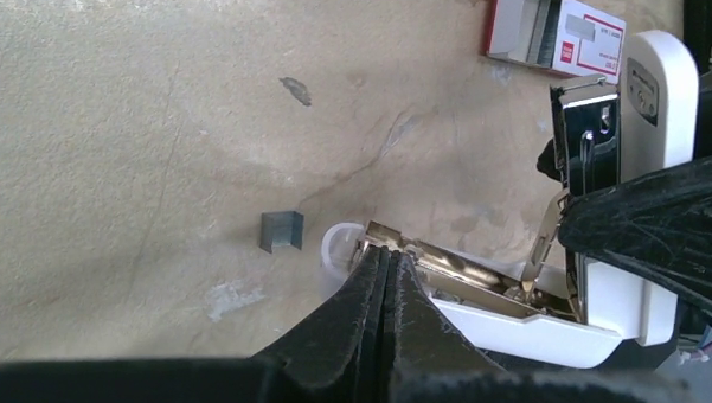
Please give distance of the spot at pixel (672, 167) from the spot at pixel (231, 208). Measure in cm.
They're about 13.8 centimetres apart.
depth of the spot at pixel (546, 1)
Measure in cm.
The depth is 24.0 centimetres.
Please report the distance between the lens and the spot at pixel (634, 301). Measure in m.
0.150 metres from the camera.
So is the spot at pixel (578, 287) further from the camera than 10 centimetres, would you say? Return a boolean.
true
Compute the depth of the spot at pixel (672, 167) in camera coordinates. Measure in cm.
It's 11.8 centimetres away.
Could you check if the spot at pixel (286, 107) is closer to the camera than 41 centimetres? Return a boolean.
true
